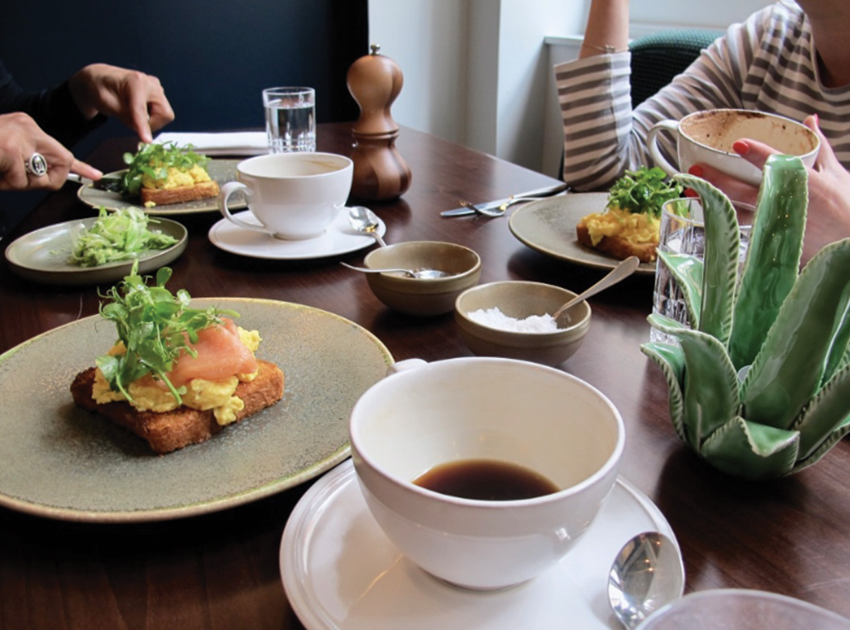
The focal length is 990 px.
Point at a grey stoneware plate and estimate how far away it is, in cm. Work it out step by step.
Position in the image: (184, 208)
Edges: (80, 199), (241, 191)
Size in the image = √((241 - 80)² + (199 - 191)²) = 161 px
Actual size ≈ 15.4 cm
Distance from the camera = focal length · actual size / size in the image = 990 · 15.4 / 161 = 94.7 cm
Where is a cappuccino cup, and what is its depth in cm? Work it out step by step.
Position in the image: (723, 133)
Edges: (647, 142), (818, 138)
Size in the image = √((818 - 647)² + (142 - 138)²) = 171 px
Actual size ≈ 13.2 cm
Distance from the camera = focal length · actual size / size in the image = 990 · 13.2 / 171 = 76.4 cm
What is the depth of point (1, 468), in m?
0.509
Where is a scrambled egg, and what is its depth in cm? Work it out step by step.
Position in the image: (192, 395)
Edges: (92, 396), (255, 376)
Size in the image = √((255 - 92)² + (396 - 376)²) = 164 px
Actual size ≈ 9.2 cm
Distance from the camera = focal length · actual size / size in the image = 990 · 9.2 / 164 = 55.5 cm
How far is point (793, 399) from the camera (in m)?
0.509
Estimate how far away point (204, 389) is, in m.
0.552
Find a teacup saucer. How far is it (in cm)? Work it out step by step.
Position in the image: (290, 248)
Edges: (211, 240), (382, 235)
Size in the image = √((382 - 211)² + (240 - 235)²) = 171 px
Actual size ≈ 14.4 cm
Distance from the camera = focal length · actual size / size in the image = 990 · 14.4 / 171 = 83.4 cm
